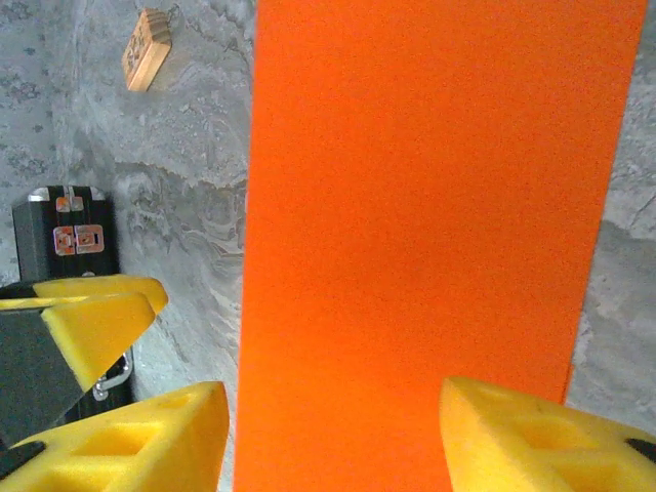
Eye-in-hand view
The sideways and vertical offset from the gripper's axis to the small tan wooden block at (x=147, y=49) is 13.0 cm to the left and 7.8 cm up.
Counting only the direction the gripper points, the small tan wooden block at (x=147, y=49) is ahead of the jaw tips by 24.8 cm.
